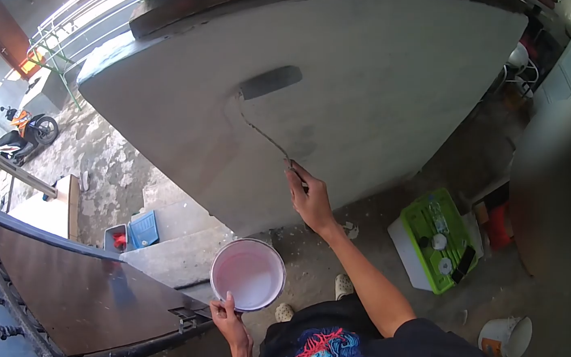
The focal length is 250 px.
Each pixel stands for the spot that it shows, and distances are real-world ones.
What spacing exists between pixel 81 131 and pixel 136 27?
3.81 m

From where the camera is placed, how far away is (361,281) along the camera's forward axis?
1.363 ft

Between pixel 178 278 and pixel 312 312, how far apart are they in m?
1.16

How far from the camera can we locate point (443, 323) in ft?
4.18

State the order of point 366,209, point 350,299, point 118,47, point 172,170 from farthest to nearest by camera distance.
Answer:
1. point 366,209
2. point 172,170
3. point 350,299
4. point 118,47

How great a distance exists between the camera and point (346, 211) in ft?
5.25

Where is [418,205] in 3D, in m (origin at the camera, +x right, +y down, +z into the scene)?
(0.732, 0.144, 1.231)

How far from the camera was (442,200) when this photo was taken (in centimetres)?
122.6

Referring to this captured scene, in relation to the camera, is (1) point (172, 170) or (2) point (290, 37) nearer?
(2) point (290, 37)

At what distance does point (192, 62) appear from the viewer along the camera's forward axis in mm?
356

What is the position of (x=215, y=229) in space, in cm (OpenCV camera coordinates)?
(-44.3, 32.7, 153.7)

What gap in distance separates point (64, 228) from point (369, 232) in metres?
3.27

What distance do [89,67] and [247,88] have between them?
0.935 feet

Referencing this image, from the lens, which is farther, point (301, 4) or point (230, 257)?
point (230, 257)

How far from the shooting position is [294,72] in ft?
1.39

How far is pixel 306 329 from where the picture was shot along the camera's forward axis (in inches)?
19.01

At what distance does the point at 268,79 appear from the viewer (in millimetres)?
423

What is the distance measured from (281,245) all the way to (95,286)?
177.3 centimetres

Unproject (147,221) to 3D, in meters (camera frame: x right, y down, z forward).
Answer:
(-1.081, 0.341, 1.740)

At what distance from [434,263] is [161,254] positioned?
5.455 feet

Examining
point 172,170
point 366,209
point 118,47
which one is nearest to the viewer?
point 118,47

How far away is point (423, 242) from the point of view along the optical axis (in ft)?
3.80

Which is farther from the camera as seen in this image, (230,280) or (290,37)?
(230,280)
